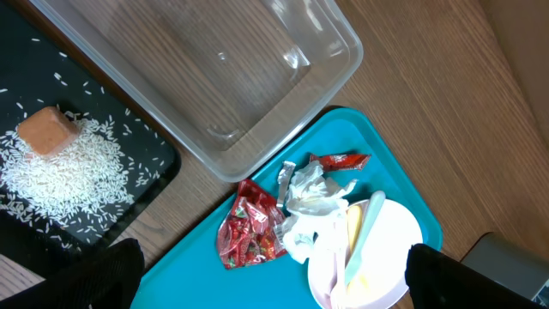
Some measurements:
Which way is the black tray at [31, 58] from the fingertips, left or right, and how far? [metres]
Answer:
0.243 left
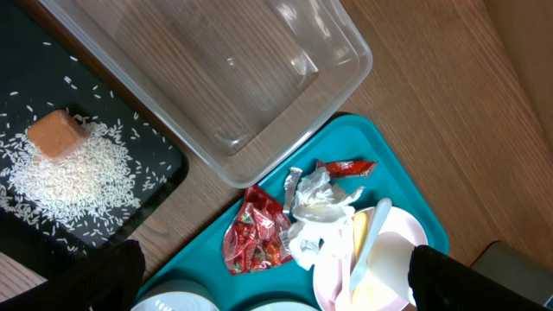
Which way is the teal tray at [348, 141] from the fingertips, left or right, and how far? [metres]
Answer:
0.096 right
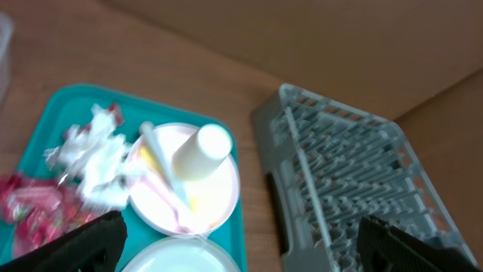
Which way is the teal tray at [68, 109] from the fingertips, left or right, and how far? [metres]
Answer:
0.257 left
